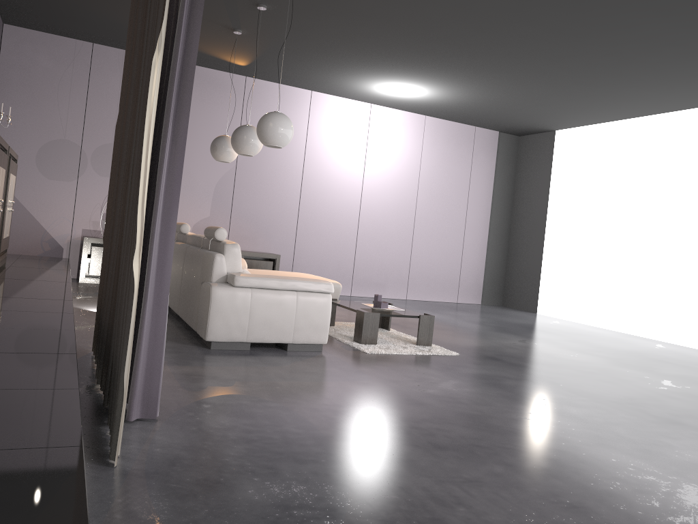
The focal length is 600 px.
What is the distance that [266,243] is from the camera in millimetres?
8730

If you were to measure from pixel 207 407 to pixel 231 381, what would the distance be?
55cm

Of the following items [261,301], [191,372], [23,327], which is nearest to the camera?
[23,327]

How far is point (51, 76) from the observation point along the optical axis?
7482mm

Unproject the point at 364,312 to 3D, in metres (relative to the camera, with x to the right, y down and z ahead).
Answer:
(0.13, 0.67, 5.02)

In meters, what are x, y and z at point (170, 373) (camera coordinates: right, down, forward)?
(-1.02, 0.81, 3.44)

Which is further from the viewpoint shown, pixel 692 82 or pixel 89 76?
pixel 89 76

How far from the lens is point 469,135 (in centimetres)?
1017

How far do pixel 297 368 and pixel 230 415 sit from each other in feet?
3.82

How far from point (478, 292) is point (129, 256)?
28.3ft

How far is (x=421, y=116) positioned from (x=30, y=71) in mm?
5601

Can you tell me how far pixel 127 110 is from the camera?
3.13 metres

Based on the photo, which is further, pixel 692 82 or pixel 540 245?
pixel 540 245

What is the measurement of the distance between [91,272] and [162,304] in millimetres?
5330

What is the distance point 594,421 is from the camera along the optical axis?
3382 mm

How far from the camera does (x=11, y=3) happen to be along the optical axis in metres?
6.47

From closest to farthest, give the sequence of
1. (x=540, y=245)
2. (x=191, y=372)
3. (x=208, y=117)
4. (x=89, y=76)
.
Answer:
(x=191, y=372) → (x=89, y=76) → (x=208, y=117) → (x=540, y=245)

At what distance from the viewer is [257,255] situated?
8251 mm

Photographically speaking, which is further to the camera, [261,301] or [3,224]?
[3,224]

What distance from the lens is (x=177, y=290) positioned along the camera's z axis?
5279 mm

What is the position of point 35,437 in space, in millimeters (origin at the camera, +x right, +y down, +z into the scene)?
(-772, 505, 1486)

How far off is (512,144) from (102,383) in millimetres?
8987

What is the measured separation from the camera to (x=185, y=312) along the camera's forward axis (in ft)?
15.9
